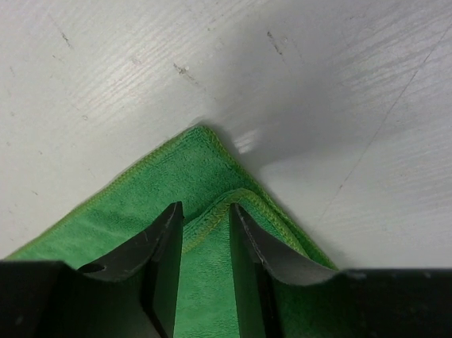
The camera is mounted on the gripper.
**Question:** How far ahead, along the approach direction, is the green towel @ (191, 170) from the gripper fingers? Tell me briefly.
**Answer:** Approx. 3.1 centimetres.

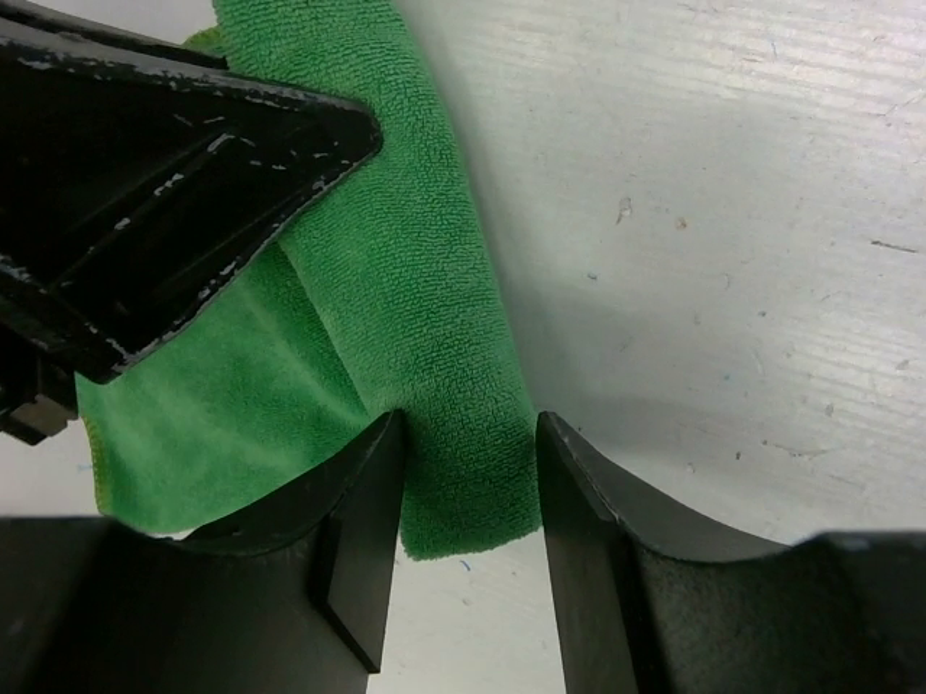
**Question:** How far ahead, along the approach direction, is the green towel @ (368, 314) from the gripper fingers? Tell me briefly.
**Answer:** Approx. 1.8 centimetres.

